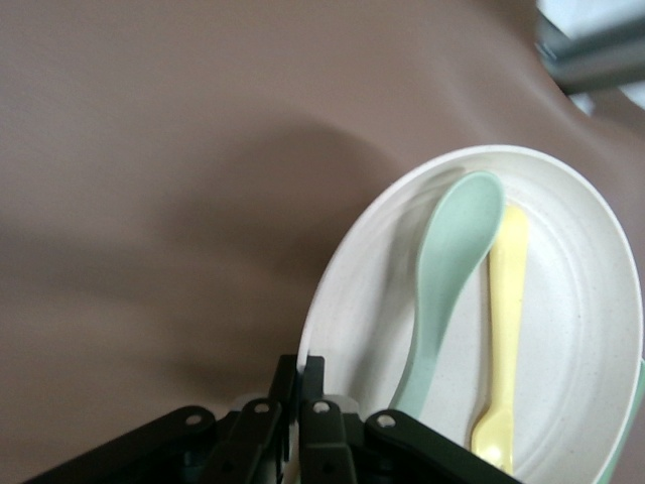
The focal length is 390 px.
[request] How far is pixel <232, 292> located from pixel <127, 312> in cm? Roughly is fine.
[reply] 6
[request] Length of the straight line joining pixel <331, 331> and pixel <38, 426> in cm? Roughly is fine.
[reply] 19
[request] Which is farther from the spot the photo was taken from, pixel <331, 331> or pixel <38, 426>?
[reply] pixel <38, 426>
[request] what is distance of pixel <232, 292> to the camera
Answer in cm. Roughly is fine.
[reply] 25
